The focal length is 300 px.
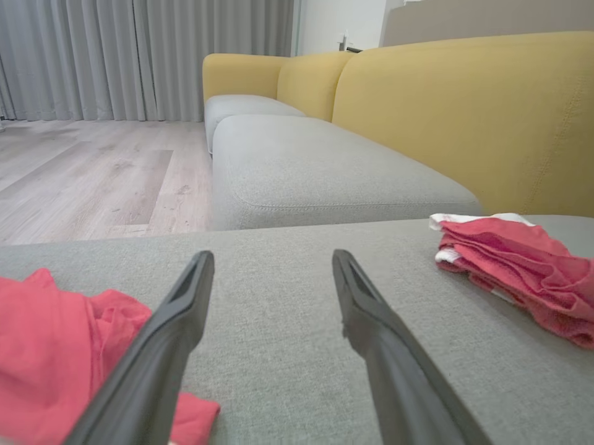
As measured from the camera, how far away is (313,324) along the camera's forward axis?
216mm

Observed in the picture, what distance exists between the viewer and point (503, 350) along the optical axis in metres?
0.211

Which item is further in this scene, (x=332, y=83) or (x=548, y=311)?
(x=332, y=83)

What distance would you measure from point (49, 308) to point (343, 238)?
0.277m

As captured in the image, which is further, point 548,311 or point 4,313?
point 548,311

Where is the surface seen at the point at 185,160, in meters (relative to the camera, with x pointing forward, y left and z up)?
(1.925, 0.722, 0.403)

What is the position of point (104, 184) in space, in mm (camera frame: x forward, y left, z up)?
(1429, 955, 191)

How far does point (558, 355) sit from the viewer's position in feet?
0.697

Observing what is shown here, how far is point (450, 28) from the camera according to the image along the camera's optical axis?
126.8 cm

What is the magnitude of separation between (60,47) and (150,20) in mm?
878

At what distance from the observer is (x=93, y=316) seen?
15.0cm

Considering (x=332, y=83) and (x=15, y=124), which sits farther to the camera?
(x=15, y=124)

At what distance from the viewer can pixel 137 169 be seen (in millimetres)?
1661

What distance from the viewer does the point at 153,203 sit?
128.2 cm

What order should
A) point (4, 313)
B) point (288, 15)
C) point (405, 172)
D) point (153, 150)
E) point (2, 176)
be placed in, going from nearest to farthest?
point (4, 313)
point (405, 172)
point (2, 176)
point (153, 150)
point (288, 15)

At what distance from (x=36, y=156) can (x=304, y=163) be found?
197.9 centimetres

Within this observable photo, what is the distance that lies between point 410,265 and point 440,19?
143.5cm

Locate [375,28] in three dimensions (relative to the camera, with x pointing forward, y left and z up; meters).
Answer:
(1.753, -0.438, 1.087)

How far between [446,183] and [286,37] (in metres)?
3.180

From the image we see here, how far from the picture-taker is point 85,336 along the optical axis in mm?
138

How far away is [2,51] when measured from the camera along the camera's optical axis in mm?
2521

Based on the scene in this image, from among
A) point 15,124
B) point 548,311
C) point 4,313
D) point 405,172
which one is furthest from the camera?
point 15,124

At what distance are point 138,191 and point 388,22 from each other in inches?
61.30
